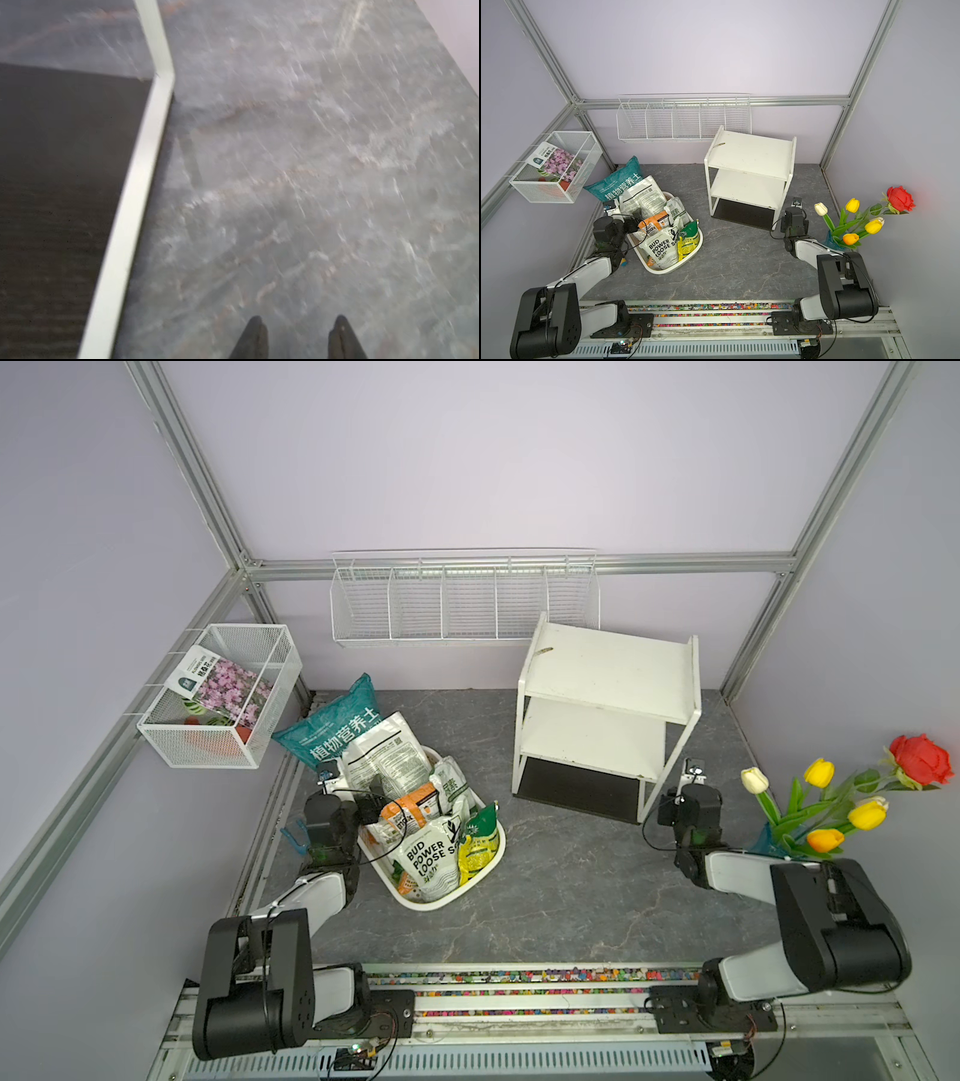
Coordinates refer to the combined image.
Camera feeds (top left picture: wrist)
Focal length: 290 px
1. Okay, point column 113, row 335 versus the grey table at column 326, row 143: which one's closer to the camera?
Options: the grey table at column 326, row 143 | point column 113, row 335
point column 113, row 335
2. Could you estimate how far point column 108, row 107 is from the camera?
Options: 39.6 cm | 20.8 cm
20.8 cm
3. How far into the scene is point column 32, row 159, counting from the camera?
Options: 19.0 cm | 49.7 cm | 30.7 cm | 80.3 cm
19.0 cm
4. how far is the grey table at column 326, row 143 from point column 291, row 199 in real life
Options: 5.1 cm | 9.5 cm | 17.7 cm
5.1 cm
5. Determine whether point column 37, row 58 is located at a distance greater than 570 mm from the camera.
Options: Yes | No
No
